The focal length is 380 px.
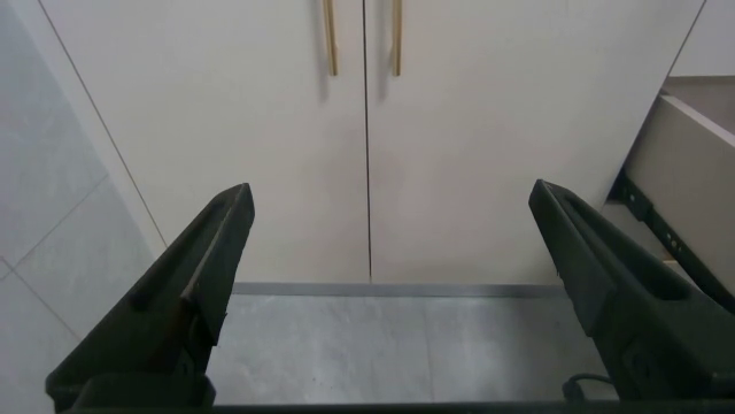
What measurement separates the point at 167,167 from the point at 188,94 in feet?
0.46

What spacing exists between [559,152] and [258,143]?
0.45 meters

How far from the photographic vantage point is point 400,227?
0.67 m

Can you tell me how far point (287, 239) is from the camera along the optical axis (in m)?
0.70

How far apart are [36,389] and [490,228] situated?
2.325ft

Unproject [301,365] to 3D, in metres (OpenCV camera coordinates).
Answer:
(-0.132, 0.317, 0.778)

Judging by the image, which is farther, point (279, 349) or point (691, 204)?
point (279, 349)

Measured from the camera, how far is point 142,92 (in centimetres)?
51.5

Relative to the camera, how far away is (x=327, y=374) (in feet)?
2.50

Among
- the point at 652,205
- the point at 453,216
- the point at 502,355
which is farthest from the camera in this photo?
the point at 502,355

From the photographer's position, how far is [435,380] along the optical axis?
2.456 ft

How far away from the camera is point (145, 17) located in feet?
1.48

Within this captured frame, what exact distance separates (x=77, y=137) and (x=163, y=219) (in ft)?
0.60

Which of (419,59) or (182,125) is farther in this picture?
(182,125)

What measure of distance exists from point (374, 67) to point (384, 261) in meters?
0.38

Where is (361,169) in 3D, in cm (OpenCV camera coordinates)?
(-0.7, -6.6, 59.4)

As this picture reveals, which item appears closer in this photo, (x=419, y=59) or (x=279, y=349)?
(x=419, y=59)

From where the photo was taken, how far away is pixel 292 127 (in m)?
0.55

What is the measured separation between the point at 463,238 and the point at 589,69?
0.33 metres

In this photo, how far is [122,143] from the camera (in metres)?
0.57

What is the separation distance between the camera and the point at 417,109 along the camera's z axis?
1.720ft

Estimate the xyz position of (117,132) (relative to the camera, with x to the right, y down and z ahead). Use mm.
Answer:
(-367, -116, 556)

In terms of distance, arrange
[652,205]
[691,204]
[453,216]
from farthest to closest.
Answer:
[453,216]
[652,205]
[691,204]
